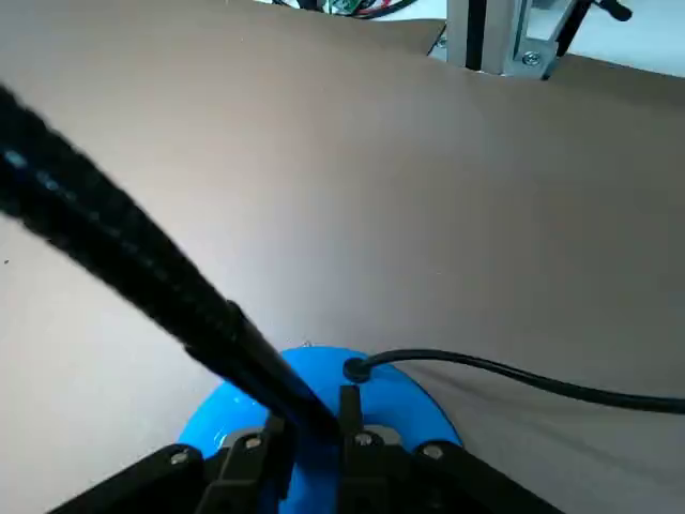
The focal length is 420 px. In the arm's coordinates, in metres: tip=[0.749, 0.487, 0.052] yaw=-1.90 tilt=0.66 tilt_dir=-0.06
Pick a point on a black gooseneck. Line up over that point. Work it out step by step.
Black gooseneck: pixel (241, 349)
Where the gripper would land: (321, 404)
Gap right in the picture ≈ 0.010 m (measured parallel to the ground, though from here the point appears left of the landing spot)
Gap up in the picture ≈ -0.008 m (measured parallel to the ground, though from here the point appears above the landing spot)
Picture right, in the arm's axes = (cos(yaw), sin(yaw)) = (cos(-1.90), sin(-1.90)) = (-0.323, -0.946)
Picture up, in the arm's axes = (-sin(yaw), cos(yaw)) = (0.946, -0.323)
Move = gap right × picture right + gap up × picture up = 0.010 × (-0.323, -0.946) + (-0.008) × (0.946, -0.323) = (-0.011, -0.007) m
New position = tip + move = (0.749, 0.487) + (-0.011, -0.007) = (0.738, 0.480) m
Distance to move = √((-0.011)² + (-0.007)²) = 0.013 m
Lined up to begin with (within 0.02 m)? 0.013 < 0.02, so yes
